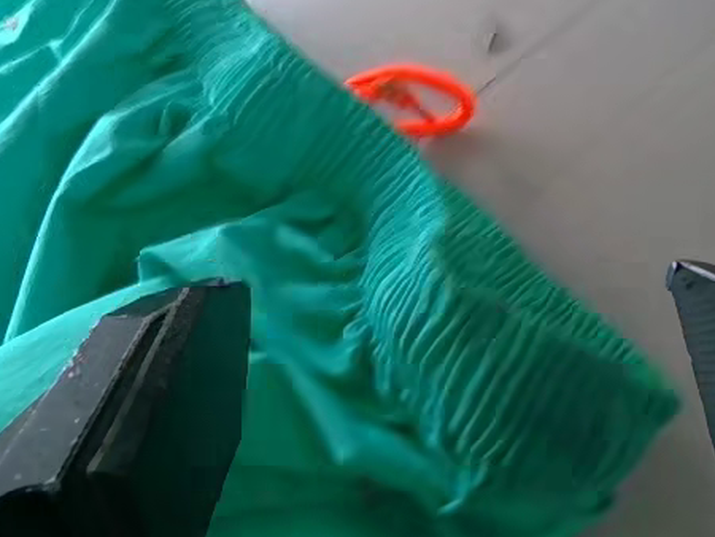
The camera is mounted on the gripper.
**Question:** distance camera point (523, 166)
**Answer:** 16.6 cm

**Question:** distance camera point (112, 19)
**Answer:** 14.9 cm

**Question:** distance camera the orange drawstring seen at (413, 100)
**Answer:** 18.0 cm

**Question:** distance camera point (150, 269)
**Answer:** 12.6 cm

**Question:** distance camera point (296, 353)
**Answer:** 11.0 cm

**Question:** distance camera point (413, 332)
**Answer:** 10.5 cm

